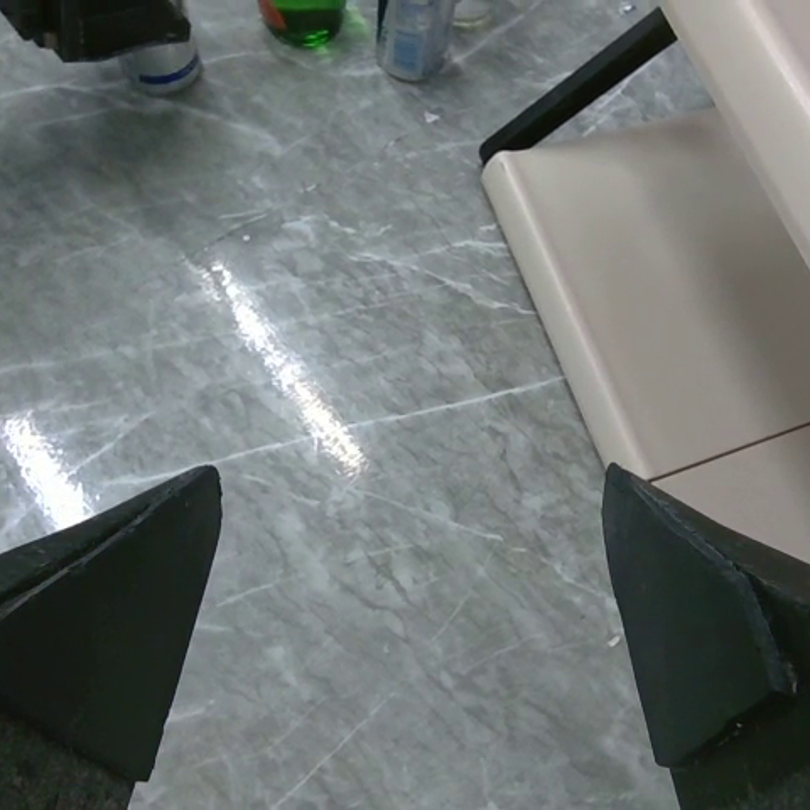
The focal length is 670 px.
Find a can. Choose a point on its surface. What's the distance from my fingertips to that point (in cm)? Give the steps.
Where the fingertips would meet: at (407, 484), depth ≈ 14.9 cm
Can: at (421, 54), depth ≈ 45.5 cm
Forward = object depth - fingertip depth = 45.5 - 14.9 = 30.6 cm
Right of the fingertips ≈ -0.2 cm
Down from the fingertips ≈ -25.7 cm
Total distance = sqrt(forward^2 + right^2 + down^2) = sqrt(30.6^2 + (-0.2)^2 + (-25.7)^2) = 40.0 cm
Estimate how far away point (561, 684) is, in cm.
35.8
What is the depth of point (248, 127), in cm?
45.2
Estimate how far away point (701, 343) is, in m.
0.406
